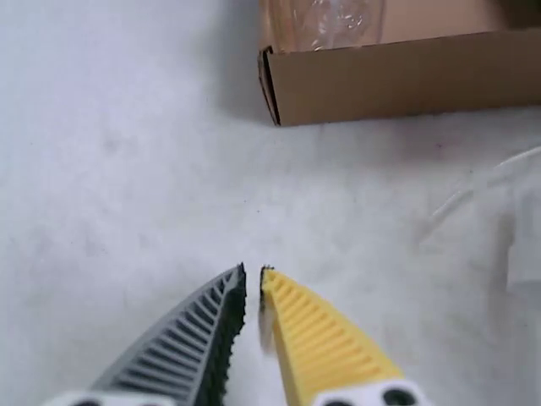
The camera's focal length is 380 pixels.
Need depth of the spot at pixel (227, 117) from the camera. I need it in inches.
8.1 in
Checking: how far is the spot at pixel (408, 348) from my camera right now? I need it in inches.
5.9 in
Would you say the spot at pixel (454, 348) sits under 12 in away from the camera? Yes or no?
yes
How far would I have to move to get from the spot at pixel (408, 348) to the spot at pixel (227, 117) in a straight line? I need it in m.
0.140 m
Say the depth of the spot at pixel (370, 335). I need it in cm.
15.2 cm
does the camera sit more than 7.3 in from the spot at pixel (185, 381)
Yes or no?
no
